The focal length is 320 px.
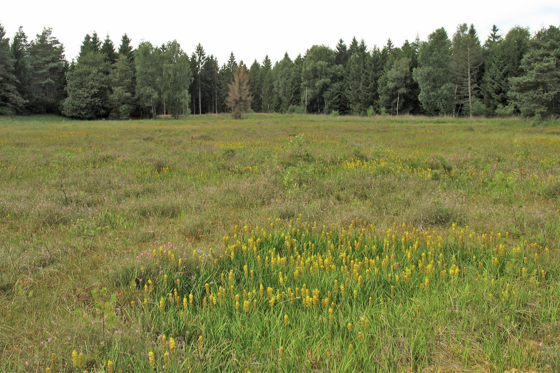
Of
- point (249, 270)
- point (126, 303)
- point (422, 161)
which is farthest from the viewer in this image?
point (422, 161)

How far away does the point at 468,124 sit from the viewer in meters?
26.8

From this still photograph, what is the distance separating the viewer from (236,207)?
18.1ft

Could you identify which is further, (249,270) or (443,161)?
(443,161)

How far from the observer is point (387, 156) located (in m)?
9.95

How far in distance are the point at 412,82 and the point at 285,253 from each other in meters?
57.4

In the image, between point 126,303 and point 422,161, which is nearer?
point 126,303

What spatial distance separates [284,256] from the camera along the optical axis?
336 cm

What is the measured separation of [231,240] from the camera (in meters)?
3.84

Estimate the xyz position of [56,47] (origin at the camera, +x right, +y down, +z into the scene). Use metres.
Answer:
(-36.86, -22.92, 52.81)

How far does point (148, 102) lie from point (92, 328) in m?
50.2

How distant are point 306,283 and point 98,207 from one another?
13.6 feet

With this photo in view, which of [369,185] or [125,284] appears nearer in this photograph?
[125,284]

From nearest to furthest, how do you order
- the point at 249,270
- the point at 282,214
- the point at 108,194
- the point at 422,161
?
the point at 249,270, the point at 282,214, the point at 108,194, the point at 422,161

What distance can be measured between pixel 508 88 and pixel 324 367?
5316 centimetres

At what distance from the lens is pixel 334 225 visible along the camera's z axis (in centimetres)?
410

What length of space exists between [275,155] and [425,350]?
8645mm

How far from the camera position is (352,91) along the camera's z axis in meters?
60.2

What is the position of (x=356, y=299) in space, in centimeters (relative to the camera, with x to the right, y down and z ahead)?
(62, 92, 260)

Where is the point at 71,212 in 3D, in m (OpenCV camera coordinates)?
(-3.25, 0.41, 5.00)

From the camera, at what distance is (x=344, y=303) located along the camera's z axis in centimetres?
252

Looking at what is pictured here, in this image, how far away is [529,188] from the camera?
6.05 m

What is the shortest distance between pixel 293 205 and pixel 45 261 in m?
3.25
